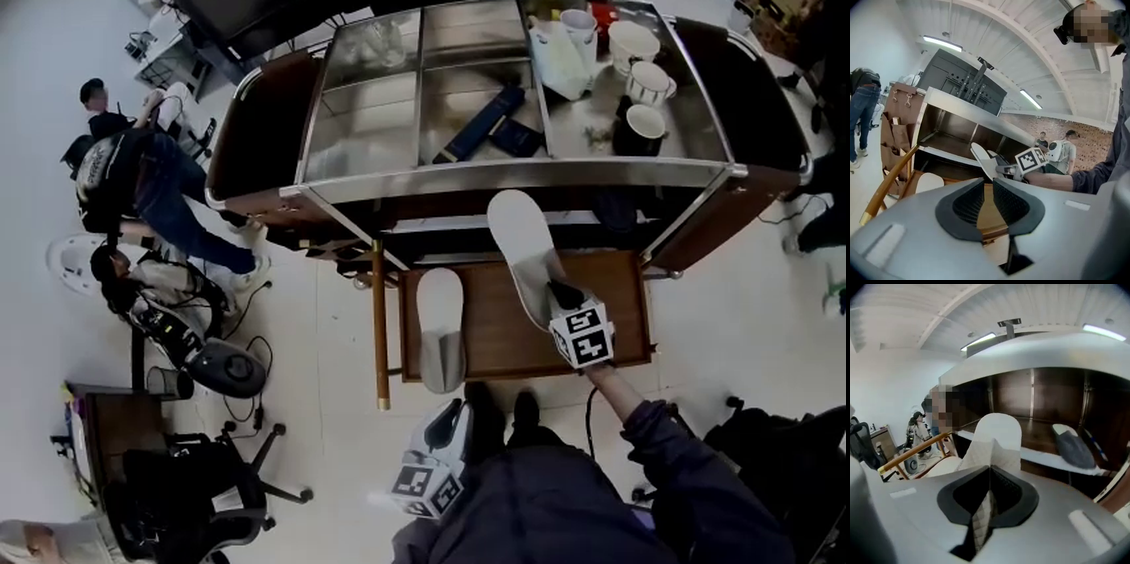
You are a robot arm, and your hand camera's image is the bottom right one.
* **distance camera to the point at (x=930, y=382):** 199.9 cm
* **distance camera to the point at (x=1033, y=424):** 44.6 cm
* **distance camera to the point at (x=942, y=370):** 220.3 cm
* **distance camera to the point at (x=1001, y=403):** 68.6 cm
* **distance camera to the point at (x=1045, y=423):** 44.4 cm
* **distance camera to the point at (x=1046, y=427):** 38.6 cm
